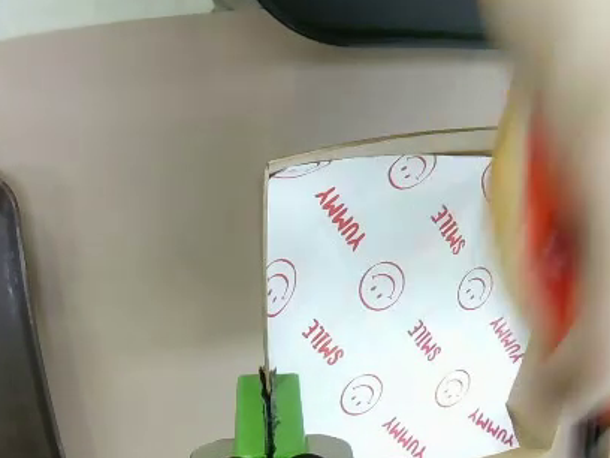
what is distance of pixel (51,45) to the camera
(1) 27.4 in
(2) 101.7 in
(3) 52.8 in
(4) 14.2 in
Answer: (4) 14.2 in
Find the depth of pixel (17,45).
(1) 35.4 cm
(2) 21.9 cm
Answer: (1) 35.4 cm
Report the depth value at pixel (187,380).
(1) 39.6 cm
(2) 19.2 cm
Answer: (1) 39.6 cm
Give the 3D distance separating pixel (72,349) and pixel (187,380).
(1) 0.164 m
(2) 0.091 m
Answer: (2) 0.091 m
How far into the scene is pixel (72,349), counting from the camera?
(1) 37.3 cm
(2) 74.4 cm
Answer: (1) 37.3 cm
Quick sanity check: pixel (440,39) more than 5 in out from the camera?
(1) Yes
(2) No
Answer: (1) Yes
